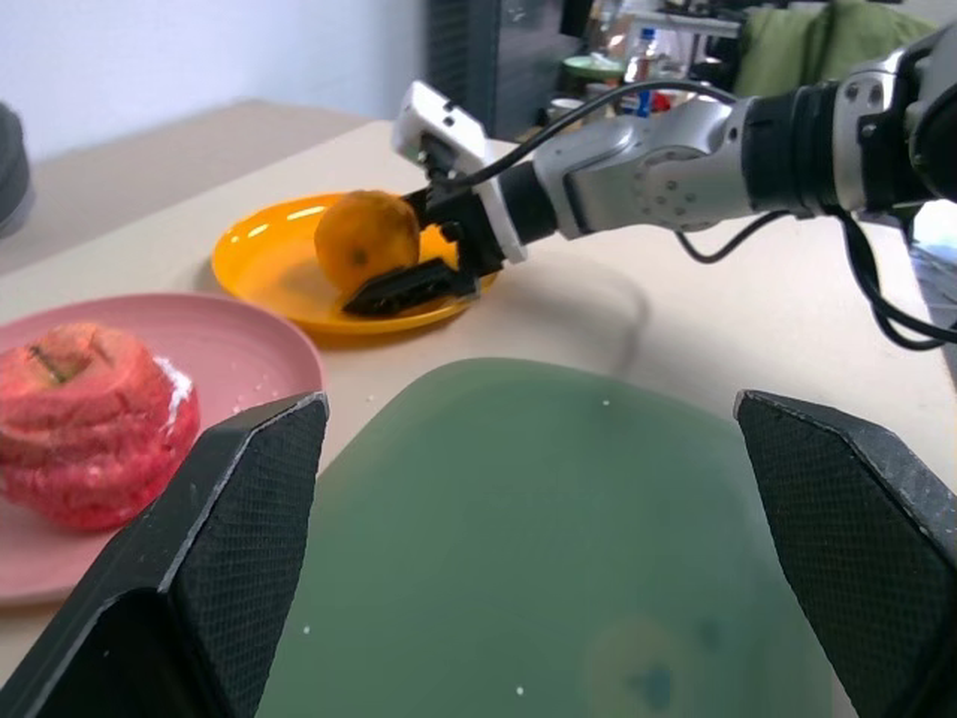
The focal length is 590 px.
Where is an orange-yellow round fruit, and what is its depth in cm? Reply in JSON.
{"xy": [367, 235], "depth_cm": 36.2}
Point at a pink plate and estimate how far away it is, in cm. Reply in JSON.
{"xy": [244, 355], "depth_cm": 33.2}
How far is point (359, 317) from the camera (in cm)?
37.4
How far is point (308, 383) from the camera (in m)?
0.30
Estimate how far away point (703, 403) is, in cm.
32.4
